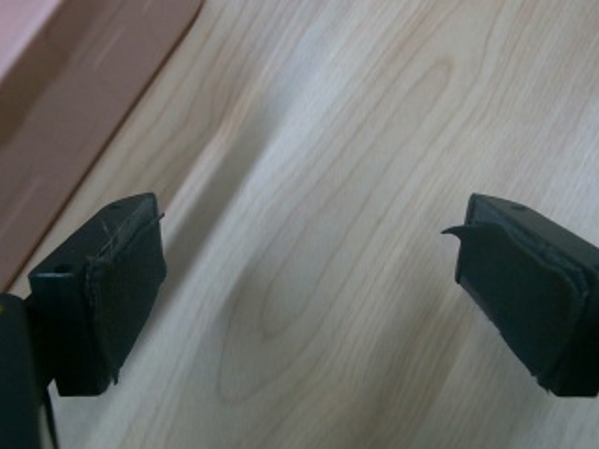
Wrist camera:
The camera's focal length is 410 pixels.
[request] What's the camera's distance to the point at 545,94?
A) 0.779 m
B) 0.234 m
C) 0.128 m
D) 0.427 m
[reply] C
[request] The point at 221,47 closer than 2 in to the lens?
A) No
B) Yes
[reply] A
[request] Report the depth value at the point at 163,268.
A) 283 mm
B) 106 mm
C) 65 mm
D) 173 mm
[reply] B
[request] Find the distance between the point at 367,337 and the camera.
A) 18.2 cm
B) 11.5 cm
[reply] B
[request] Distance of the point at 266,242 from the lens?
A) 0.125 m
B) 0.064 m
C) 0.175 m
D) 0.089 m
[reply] A
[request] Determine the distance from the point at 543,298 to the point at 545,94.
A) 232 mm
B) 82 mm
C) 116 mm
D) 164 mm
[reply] B
